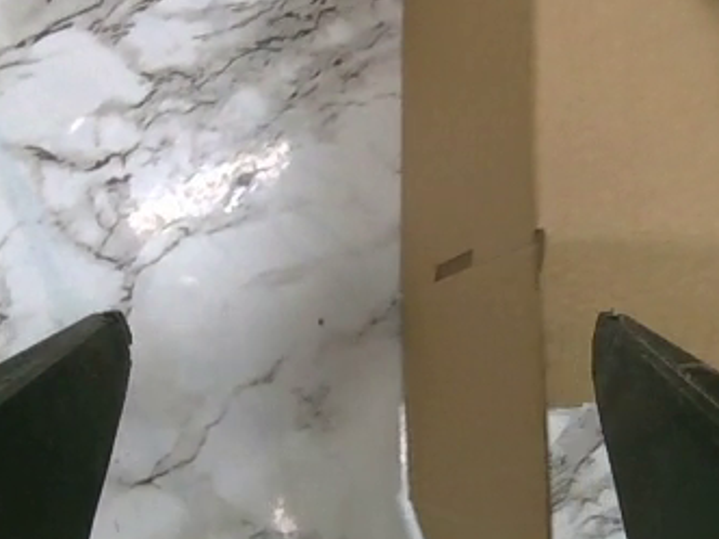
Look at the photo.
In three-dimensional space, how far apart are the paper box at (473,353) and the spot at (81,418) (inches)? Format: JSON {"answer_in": 4.4}
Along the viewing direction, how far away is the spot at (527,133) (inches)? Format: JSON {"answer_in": 7.4}
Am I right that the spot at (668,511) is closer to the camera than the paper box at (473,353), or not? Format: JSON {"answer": true}
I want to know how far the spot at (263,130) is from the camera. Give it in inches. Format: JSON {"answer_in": 10.4}
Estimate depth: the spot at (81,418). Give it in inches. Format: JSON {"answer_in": 5.2}
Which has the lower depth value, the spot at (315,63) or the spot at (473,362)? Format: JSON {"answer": "spot at (473,362)"}
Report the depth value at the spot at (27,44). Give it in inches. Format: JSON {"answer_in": 9.6}
